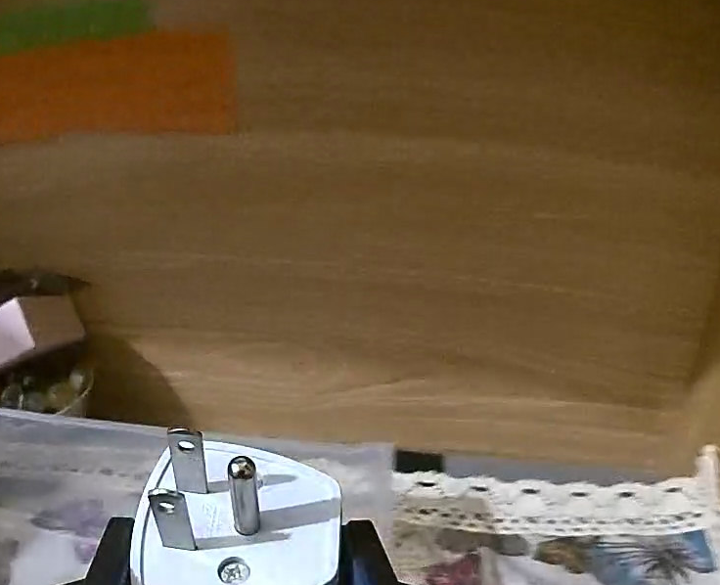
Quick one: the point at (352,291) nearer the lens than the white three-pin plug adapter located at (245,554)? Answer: no
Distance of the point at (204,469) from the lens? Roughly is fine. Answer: Roughly 11 centimeters.
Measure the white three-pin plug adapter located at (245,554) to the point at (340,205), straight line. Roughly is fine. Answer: My estimate is 28 centimeters.
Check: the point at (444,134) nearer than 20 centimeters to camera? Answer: no
